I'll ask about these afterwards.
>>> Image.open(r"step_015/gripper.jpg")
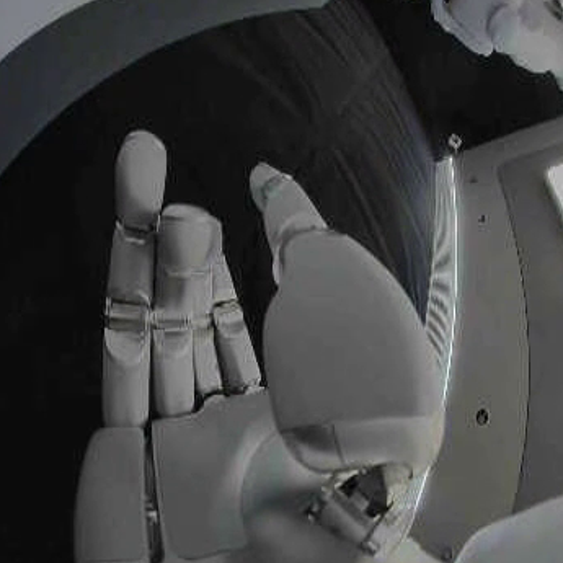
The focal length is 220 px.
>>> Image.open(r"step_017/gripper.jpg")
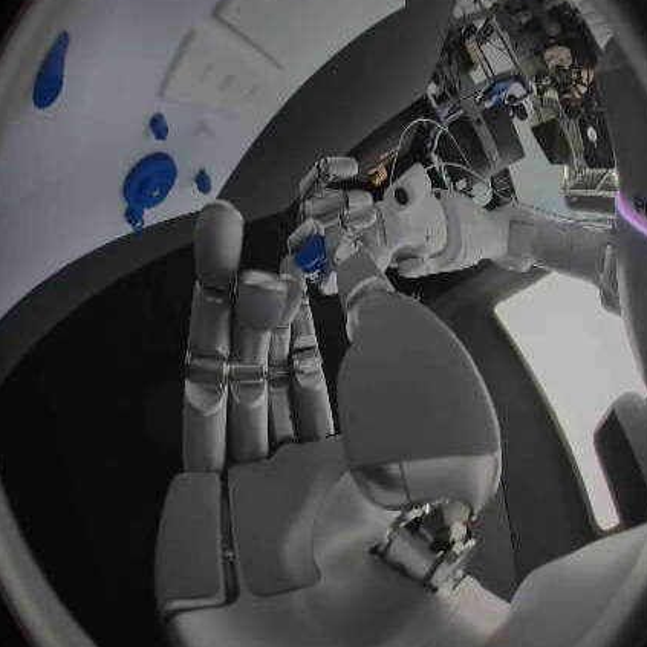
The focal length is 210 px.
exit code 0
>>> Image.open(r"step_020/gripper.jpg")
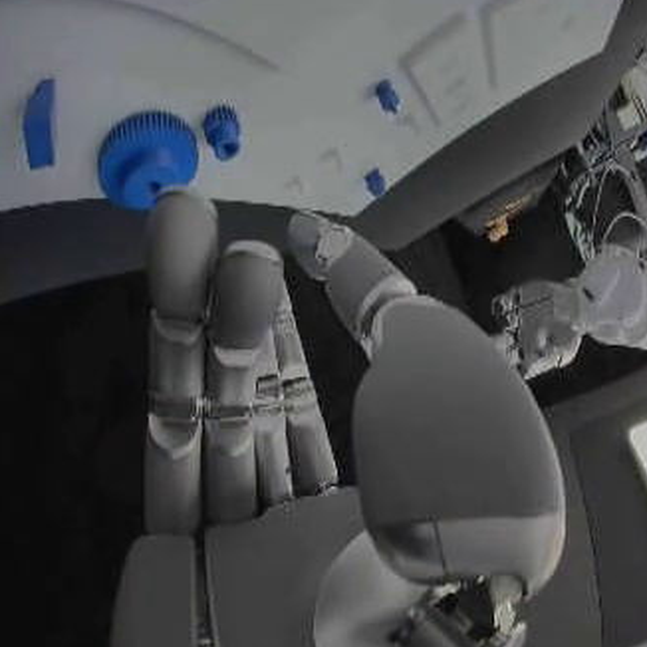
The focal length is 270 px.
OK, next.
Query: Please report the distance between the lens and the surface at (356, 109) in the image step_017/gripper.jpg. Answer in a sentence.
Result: It's about 34.2 centimetres away.
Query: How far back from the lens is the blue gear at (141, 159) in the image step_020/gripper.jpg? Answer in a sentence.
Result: The camera is 11.5 centimetres from the blue gear at (141, 159) in the image step_020/gripper.jpg.
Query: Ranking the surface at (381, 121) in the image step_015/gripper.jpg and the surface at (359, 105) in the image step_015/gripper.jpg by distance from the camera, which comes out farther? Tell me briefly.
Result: The surface at (381, 121) in the image step_015/gripper.jpg, I'd say.
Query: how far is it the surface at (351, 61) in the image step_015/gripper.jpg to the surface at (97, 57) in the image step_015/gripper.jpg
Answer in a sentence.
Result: It's about 167.7 centimetres.
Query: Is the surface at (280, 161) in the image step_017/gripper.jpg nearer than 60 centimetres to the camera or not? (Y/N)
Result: Y.
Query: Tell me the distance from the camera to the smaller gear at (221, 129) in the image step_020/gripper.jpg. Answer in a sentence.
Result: The camera is 12.9 centimetres from the smaller gear at (221, 129) in the image step_020/gripper.jpg.
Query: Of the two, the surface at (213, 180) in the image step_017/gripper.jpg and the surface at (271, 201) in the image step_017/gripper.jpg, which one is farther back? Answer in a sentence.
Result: The surface at (271, 201) in the image step_017/gripper.jpg is further.
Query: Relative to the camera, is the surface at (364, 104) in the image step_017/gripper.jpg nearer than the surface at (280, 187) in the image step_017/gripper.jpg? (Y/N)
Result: Y.
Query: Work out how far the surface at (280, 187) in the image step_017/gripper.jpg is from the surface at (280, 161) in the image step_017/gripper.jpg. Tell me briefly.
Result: About 13.7 centimetres apart.
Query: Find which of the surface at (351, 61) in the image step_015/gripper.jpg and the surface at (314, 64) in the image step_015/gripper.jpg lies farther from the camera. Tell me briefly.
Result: The surface at (351, 61) in the image step_015/gripper.jpg.
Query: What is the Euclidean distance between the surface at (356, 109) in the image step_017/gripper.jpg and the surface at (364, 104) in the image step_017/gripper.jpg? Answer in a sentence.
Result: My estimate is 2.4 centimetres.
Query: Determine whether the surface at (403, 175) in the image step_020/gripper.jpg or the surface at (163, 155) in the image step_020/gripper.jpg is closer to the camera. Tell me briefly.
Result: The surface at (163, 155) in the image step_020/gripper.jpg, it seems.
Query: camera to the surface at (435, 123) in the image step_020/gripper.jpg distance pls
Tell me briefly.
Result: 23.2 centimetres from the camera.
